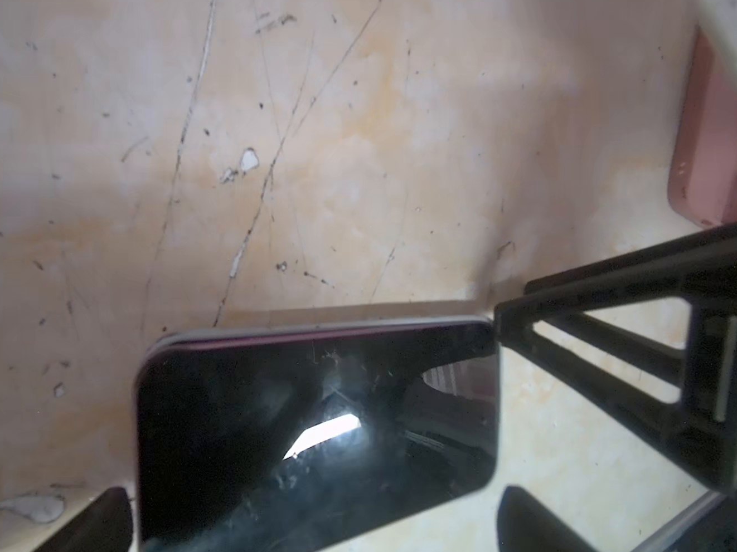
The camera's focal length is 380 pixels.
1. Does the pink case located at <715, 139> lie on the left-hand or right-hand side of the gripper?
Easy: right.
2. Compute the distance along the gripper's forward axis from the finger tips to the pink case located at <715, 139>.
189 millimetres forward.
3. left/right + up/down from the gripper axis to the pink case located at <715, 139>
It's 257 millimetres right and 65 millimetres up.
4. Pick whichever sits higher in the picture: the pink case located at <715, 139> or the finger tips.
In the picture, the pink case located at <715, 139> appears higher than the finger tips.
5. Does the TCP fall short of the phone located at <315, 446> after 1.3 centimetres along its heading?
yes
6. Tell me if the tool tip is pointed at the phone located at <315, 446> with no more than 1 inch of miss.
yes
